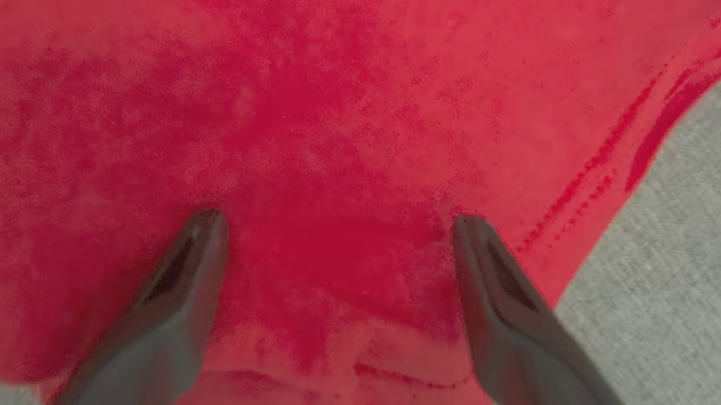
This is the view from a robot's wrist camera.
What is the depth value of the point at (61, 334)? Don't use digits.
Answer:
Twelve centimetres
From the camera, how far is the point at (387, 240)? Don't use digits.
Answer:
Thirteen centimetres
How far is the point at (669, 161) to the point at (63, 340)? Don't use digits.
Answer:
Fourteen centimetres
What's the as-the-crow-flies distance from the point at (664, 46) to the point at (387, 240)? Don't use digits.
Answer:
Eight centimetres
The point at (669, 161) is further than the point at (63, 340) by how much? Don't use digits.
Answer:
Three centimetres
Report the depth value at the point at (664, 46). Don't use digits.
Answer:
Thirteen centimetres
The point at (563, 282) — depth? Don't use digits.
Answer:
Fourteen centimetres
